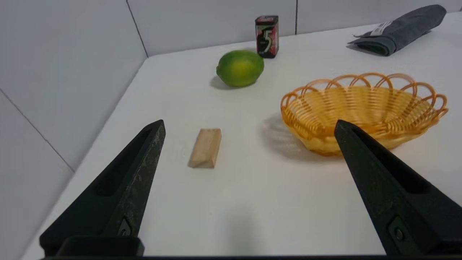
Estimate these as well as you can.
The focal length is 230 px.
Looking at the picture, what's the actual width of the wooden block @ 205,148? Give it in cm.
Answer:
Just about 3.4 centimeters.
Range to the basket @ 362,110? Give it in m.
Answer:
About 0.316 meters from the camera.
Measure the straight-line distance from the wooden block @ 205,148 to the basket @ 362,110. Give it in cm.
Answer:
It's about 21.9 centimeters.
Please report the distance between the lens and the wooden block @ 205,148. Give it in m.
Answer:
The depth is 0.307 meters.
